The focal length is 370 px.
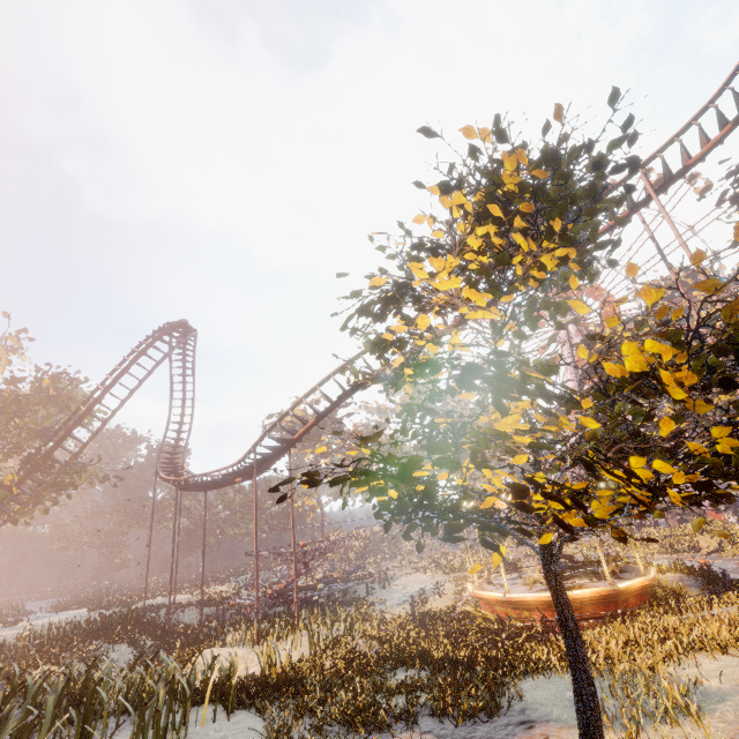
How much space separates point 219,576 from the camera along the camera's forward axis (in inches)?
1914

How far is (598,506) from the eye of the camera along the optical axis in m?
3.19

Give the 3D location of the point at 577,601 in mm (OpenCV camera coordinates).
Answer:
(7584, 8424, 13445)

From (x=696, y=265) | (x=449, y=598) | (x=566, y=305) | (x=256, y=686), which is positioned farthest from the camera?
(x=449, y=598)

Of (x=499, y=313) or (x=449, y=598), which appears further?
(x=449, y=598)

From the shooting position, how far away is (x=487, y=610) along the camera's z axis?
52.2 feet

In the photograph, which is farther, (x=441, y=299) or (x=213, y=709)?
(x=213, y=709)

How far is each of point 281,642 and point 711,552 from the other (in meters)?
30.1

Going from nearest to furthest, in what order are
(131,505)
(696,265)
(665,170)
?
1. (696,265)
2. (665,170)
3. (131,505)

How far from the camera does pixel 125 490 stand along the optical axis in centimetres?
7688

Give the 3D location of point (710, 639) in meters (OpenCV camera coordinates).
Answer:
(7.15, 5.65, 7.74)

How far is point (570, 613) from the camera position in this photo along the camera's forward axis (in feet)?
13.5

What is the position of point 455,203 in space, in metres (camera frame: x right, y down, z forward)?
(1.03, -1.99, 4.43)

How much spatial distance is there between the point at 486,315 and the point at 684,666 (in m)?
8.19

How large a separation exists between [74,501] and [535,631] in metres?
88.6

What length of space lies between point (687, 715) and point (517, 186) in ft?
25.8

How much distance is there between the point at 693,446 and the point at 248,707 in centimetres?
948

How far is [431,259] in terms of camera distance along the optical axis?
4562 mm

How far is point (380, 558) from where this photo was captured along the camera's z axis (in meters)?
53.4

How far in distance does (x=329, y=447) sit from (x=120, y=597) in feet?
107

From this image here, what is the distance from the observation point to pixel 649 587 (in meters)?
14.2

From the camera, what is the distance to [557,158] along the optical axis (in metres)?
4.19

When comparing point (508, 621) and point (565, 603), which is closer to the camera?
point (565, 603)
